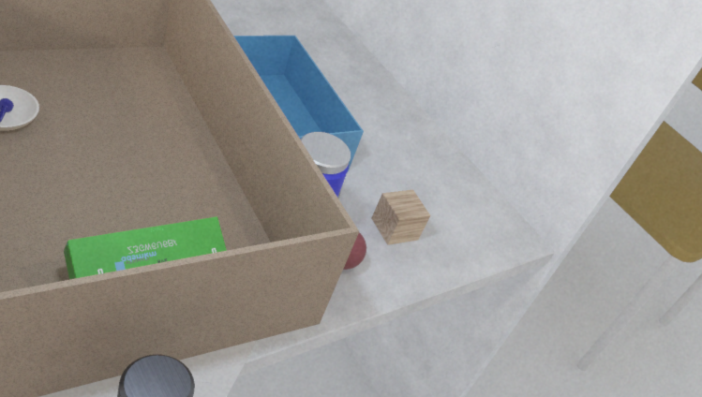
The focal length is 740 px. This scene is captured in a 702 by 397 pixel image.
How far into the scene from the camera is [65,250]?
0.822 meters

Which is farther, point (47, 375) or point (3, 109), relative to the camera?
point (3, 109)

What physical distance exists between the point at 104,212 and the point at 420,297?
1.406ft

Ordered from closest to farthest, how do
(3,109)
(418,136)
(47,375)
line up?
(47,375) → (3,109) → (418,136)

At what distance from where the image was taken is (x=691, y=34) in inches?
35.80

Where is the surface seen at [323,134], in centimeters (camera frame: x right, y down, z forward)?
(-3.5, -8.2, 93.9)

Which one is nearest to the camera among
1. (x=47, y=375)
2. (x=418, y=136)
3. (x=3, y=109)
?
(x=47, y=375)

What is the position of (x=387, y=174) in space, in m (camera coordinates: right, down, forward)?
(0.058, -0.038, 1.171)

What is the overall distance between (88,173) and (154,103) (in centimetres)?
18.9

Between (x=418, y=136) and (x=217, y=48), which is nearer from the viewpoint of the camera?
(x=217, y=48)

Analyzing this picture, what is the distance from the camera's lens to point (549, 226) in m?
1.151

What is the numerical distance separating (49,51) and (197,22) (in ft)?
0.798

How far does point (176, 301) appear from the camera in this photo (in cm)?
74.0

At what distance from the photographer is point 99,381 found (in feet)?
2.546

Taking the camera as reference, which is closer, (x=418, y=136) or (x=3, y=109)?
(x=3, y=109)

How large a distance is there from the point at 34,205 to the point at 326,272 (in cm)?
38.2

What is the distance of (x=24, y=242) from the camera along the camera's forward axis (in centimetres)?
87.3

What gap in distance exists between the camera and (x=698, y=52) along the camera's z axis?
0.906 metres

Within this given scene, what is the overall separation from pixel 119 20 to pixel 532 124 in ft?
2.197

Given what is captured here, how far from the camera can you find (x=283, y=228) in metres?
0.949

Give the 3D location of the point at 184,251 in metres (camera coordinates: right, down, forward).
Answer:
(-0.194, 0.062, 0.858)

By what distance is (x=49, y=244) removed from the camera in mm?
881

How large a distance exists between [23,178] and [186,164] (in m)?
0.212
